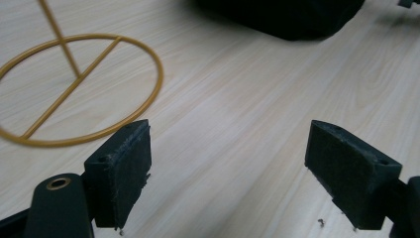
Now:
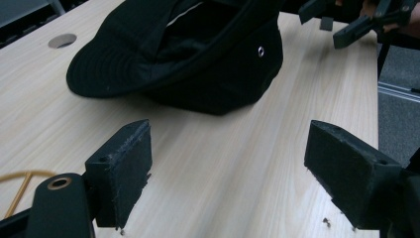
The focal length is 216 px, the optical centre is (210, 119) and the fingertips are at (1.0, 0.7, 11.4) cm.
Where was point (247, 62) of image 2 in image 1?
out of view
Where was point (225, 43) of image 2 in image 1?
out of view
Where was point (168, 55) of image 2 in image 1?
out of view
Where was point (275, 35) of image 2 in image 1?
out of view
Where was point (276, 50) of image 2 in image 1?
out of view
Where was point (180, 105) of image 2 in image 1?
[252, 24]
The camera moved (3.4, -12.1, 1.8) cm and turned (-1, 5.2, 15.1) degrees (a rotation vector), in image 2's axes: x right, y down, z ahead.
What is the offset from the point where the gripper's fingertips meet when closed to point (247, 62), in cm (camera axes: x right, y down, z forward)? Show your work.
Match in image 1: out of view, so can't triangulate
Depth ~ 22.3 cm
Right of the camera = (x - centre x) * depth / focal length = (247 - 210) * 22.3 / 216 = 3.8 cm
Down from the camera = (y - centre y) * depth / focal length = (62 - 119) * 22.3 / 216 = -5.9 cm
Offset = (right, down, depth) - fingertips = (3.8, -5.9, 22.3) - (1.0, 0.7, 11.4) = (2.8, -6.6, 10.9) cm
If I closed now, would that point be between the fingertips? no
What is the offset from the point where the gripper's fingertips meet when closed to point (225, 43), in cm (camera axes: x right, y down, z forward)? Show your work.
Match in image 1: out of view, so can't triangulate
Depth ~ 18.7 cm
Right of the camera = (x - centre x) * depth / focal length = (225 - 210) * 18.7 / 216 = 1.3 cm
Down from the camera = (y - centre y) * depth / focal length = (43 - 119) * 18.7 / 216 = -6.6 cm
Offset = (right, down, depth) - fingertips = (1.3, -6.6, 18.7) - (1.0, 0.7, 11.4) = (0.3, -7.3, 7.3) cm
If I closed now, would that point be between the fingertips? no
